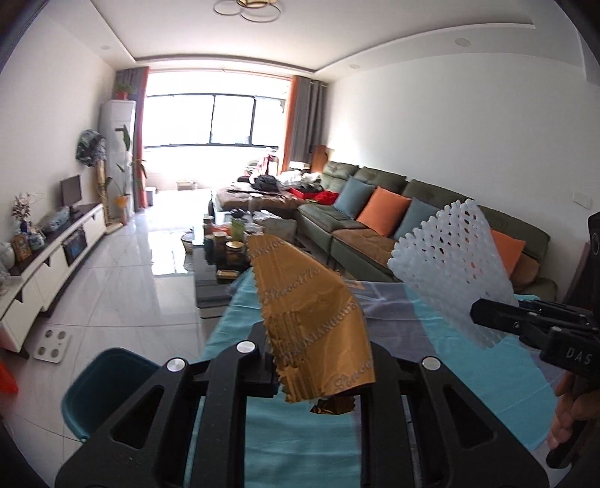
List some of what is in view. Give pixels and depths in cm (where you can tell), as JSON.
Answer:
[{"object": "white scale", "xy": [53, 345]}, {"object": "foam net", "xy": [450, 263]}, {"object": "teal bin", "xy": [109, 387]}, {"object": "crinkled gold foil wrapper", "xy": [311, 319], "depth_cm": 7.2}]

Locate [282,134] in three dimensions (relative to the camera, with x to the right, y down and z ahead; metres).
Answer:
(-0.318, -1.858, 3.622)

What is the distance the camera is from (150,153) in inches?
148.30

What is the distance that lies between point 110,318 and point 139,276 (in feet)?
1.816

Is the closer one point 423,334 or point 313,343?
point 313,343

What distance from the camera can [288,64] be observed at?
9.322ft

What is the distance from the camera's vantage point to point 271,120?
4.613m

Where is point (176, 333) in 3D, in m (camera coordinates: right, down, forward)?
(-0.719, 0.519, 1.116)

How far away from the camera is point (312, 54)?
2.424 metres

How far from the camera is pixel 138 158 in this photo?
2.670m

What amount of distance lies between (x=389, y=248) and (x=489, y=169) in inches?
44.65

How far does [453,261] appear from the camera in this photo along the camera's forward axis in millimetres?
159

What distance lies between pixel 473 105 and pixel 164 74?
167.91 inches

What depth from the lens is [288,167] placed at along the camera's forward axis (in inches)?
146.40

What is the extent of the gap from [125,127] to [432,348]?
142.59 inches

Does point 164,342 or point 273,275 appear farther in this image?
point 164,342

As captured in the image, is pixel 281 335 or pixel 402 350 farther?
pixel 402 350

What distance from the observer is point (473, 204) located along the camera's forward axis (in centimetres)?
16.1
